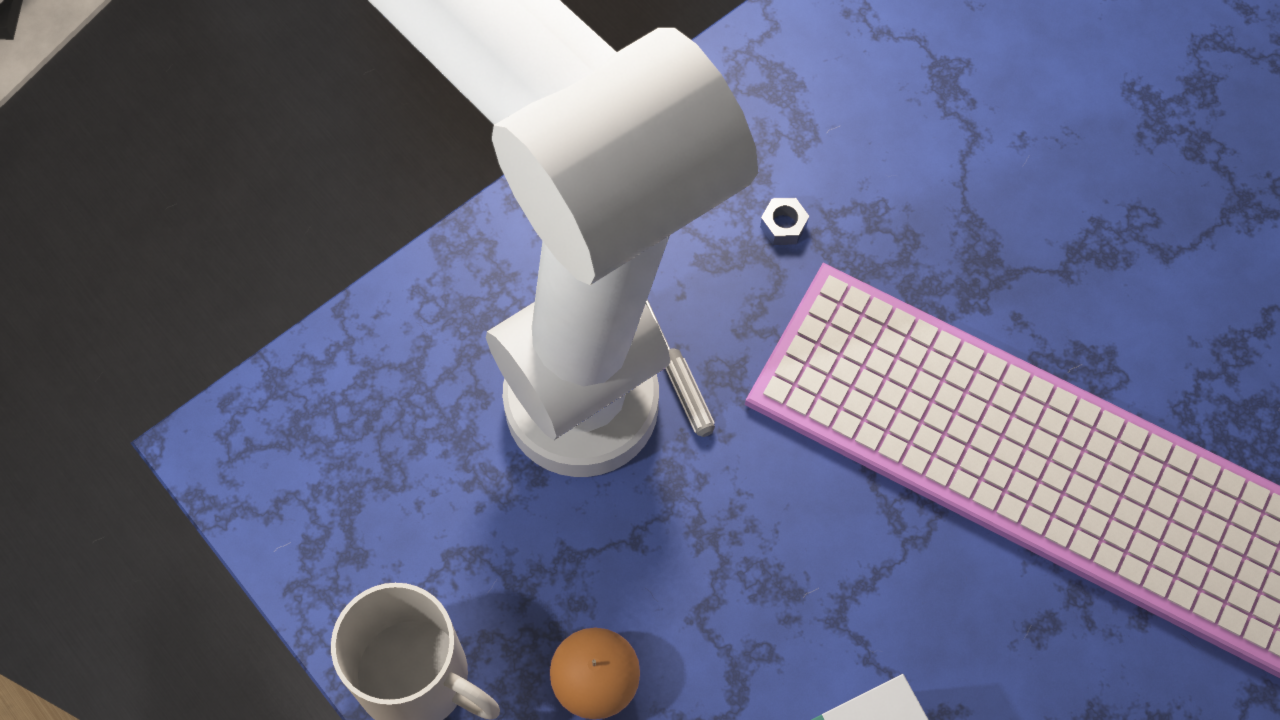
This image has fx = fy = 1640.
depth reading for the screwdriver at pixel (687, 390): 1.22 m.
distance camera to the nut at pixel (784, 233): 1.27 m.
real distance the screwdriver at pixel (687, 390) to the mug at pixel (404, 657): 0.28 m.
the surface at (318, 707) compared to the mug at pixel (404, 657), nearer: The mug at pixel (404, 657).
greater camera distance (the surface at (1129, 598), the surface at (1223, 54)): The surface at (1223, 54).
